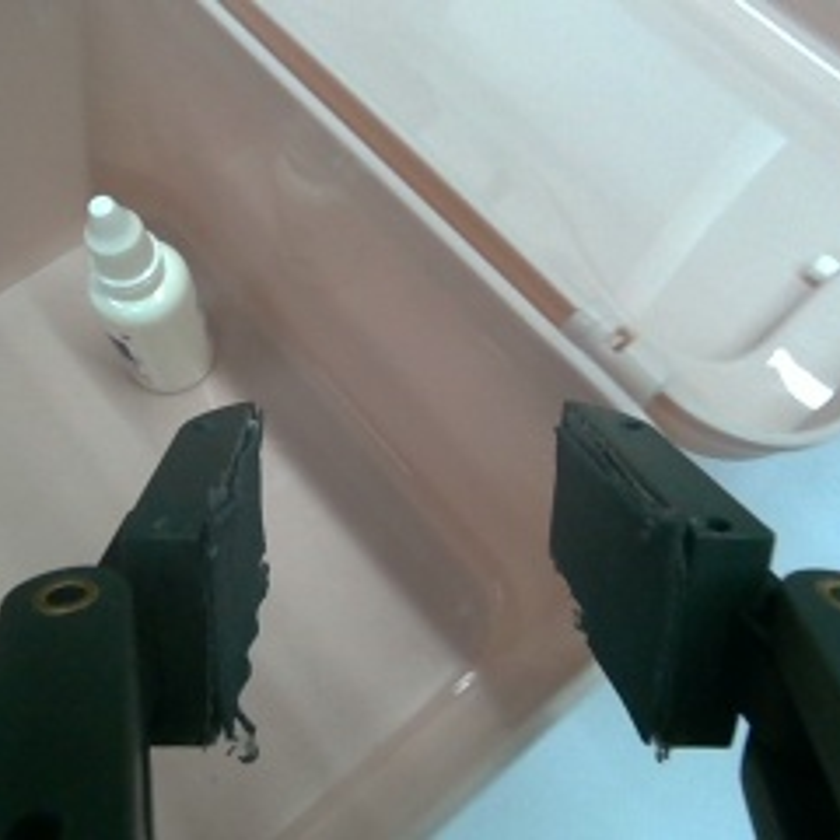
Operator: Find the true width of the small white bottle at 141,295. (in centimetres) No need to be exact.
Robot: 3
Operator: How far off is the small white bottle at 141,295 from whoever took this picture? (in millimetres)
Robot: 214
